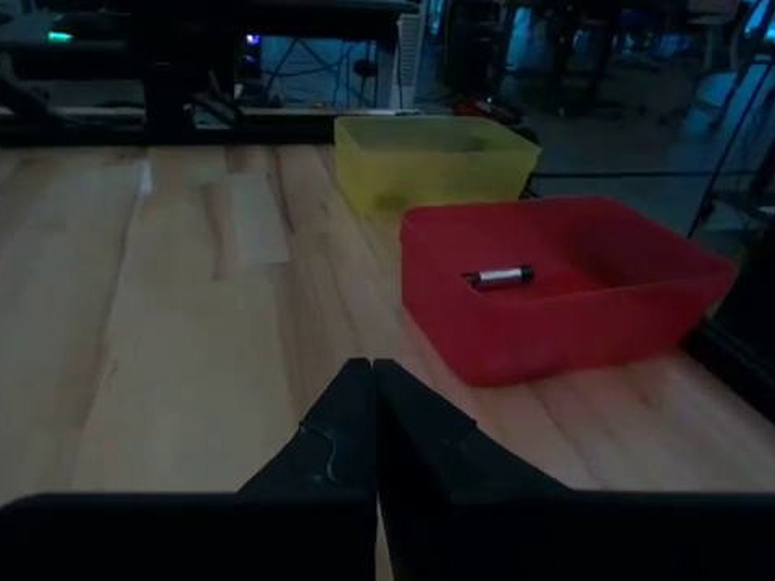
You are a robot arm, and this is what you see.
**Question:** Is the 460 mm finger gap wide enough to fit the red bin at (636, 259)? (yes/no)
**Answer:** Yes

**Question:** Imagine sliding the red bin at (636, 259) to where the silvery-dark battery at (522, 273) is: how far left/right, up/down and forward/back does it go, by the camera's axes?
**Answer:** Left 78 mm, down 10 mm and forward 20 mm

